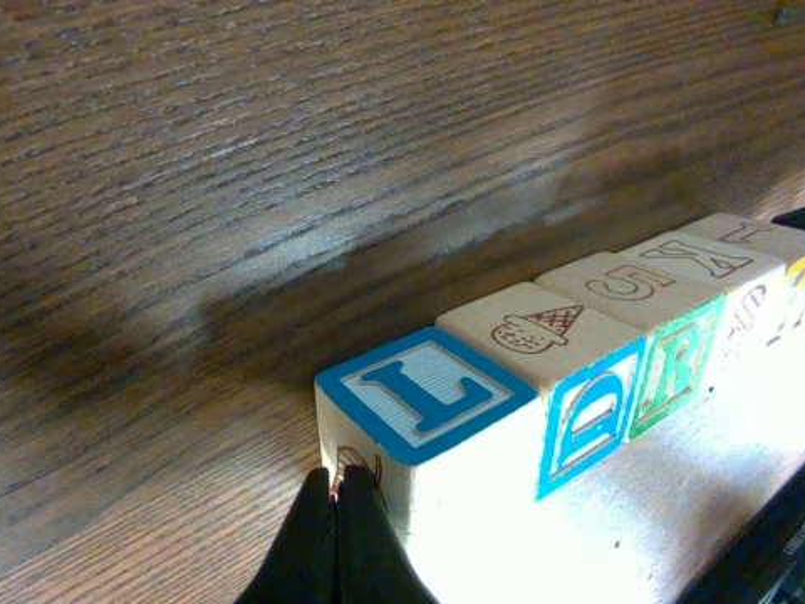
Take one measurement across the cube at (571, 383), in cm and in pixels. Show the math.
Physical size ≈ 4.1 cm
Opposite edges: (515, 286), (611, 452)
Size in the image = √((611 − 515)² + (452 − 286)²) = 192 px
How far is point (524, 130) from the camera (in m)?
0.111
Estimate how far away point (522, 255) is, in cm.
12.6
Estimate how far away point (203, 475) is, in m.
0.098
